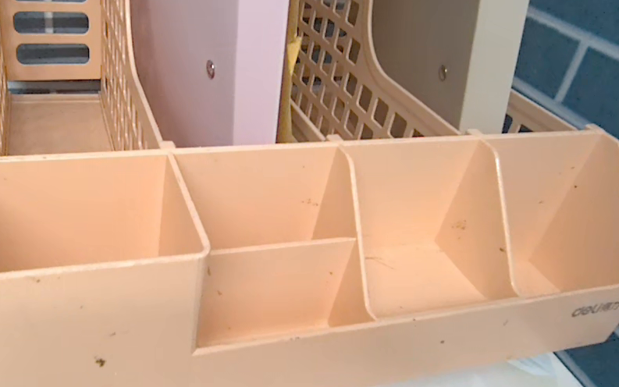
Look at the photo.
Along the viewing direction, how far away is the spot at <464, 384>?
About 28.5 cm from the camera.
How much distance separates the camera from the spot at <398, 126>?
I'd say 35.3 cm.
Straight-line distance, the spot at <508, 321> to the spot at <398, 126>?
Somewhere around 13.4 cm.
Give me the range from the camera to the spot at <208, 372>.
19.8 cm.
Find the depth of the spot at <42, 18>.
The spot at <42, 18> sits about 40.1 cm away.
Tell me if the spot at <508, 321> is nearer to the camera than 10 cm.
no
